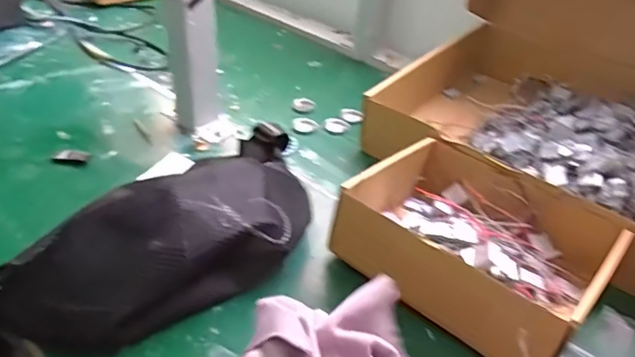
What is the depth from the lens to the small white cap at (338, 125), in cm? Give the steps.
Edges: (323, 122), (348, 129)
Physical size across the line of sight ~ 3.4 cm
Size in the image = sqrt((348 - 323)**2 + (129 - 122)**2) = 26 px
Focal length ~ 520 px
Distance from the camera = focal length * physical size / size in the image = 520 * 3.4 / 26 = 68.0 cm
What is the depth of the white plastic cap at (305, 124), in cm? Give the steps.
Edges: (292, 125), (319, 126)
Physical size across the line of sight ~ 3.6 cm
Size in the image = sqrt((319 - 292)**2 + (126 - 125)**2) = 27 px
Distance from the camera = focal length * physical size / size in the image = 520 * 3.6 / 27 = 69.3 cm
